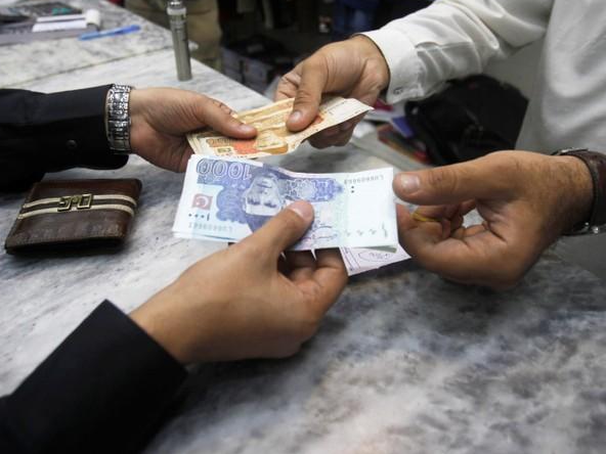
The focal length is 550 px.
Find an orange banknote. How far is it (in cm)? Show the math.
Location: (274, 129)
Endpoints: (195, 149), (369, 106)
Size in the image = sqrt((369 - 195)^2 + (149 - 106)^2) = 179 px
Real size: about 15.6 cm
Distance from the camera = focal length * real size / size in the image = 550 * 15.6 / 179 = 47.9 cm
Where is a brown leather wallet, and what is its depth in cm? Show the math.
Location: (75, 215)
Endpoints: (9, 231), (139, 195)
Size in the image = sqrt((139 - 9)^2 + (231 - 195)^2) = 135 px
Real size: about 10.1 cm
Distance from the camera = focal length * real size / size in the image = 550 * 10.1 / 135 = 41.1 cm
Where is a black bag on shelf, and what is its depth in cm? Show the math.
Location: (468, 119)
Endpoints: (414, 131), (526, 105)
Size in the image = sqrt((526 - 414)^2 + (131 - 105)^2) = 115 px
Real size: about 20.2 cm
Distance from the camera = focal length * real size / size in the image = 550 * 20.2 / 115 = 96.6 cm
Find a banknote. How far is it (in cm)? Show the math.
Location: (272, 189)
Endpoints: (182, 195), (395, 214)
Size in the image = sqrt((395 - 182)^2 + (214 - 195)^2) = 214 px
Real size: about 15.6 cm
Distance from the camera = focal length * real size / size in the image = 550 * 15.6 / 214 = 40.1 cm
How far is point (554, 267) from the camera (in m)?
0.394
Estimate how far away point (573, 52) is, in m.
0.471
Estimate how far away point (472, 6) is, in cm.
52.9
